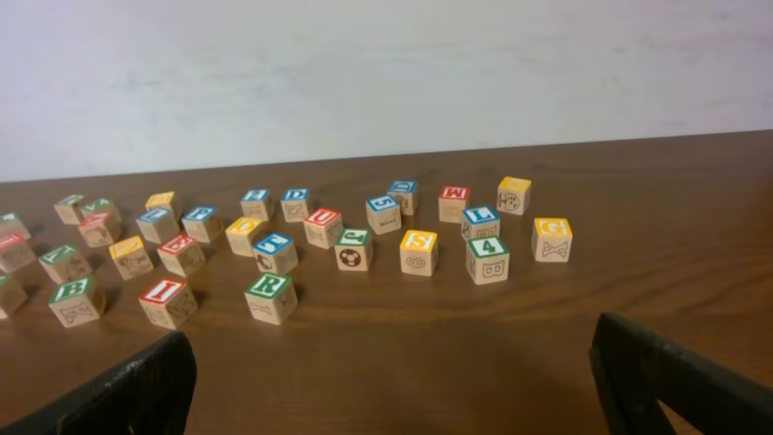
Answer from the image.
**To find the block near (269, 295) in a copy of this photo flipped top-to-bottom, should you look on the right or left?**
left

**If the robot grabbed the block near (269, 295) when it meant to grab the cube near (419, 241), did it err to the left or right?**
left

